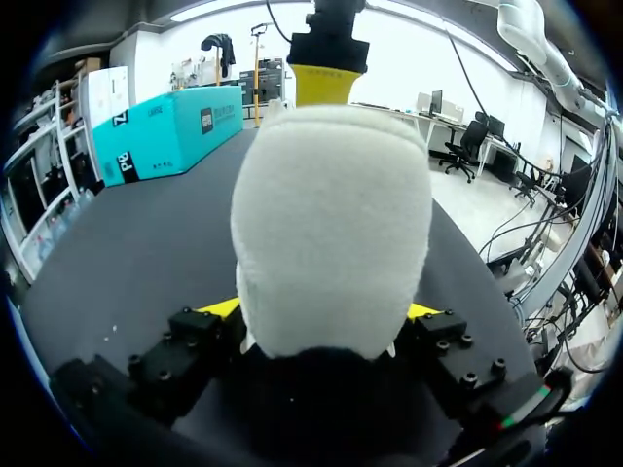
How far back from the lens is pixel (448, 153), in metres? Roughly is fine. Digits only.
2.9
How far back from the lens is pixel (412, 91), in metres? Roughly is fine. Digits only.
2.4
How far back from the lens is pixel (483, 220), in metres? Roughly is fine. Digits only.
1.6
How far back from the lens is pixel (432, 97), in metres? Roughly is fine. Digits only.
2.3
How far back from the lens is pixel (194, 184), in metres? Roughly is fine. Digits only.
0.3
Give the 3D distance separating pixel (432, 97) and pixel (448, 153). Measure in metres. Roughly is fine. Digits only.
1.1
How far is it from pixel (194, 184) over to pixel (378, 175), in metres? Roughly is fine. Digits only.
0.3
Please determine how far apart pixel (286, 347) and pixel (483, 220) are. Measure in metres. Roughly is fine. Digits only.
2.3
